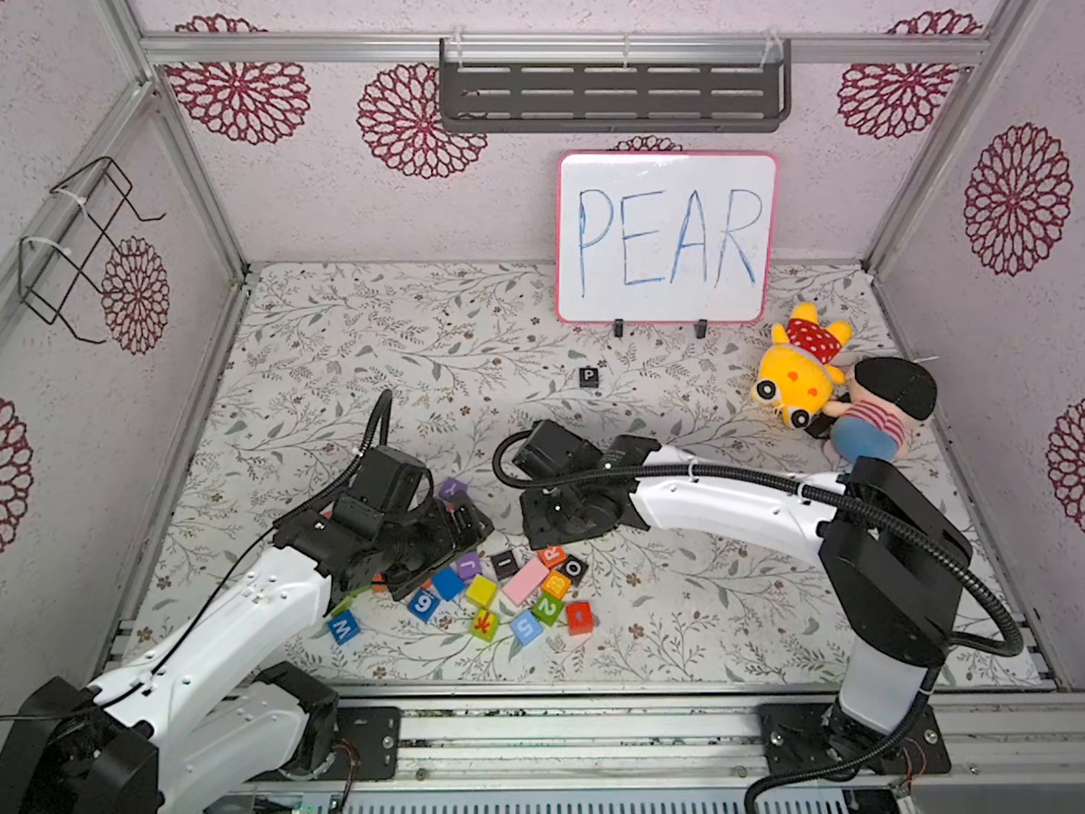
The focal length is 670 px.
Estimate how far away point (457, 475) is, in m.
0.969
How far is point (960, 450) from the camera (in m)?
1.040
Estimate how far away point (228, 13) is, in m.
0.924
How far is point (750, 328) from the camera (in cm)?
115.2
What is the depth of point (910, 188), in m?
1.133
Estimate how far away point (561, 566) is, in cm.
87.5
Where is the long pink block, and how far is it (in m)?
(533, 573), 0.875 m
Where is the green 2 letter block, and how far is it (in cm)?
(548, 608), 83.9 cm
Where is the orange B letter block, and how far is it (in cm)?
(555, 583), 85.4 cm
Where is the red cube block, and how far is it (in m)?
(580, 615), 0.823 m
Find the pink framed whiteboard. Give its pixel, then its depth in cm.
(650, 230), 108.3 cm
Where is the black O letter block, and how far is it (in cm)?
(575, 569), 87.2 cm
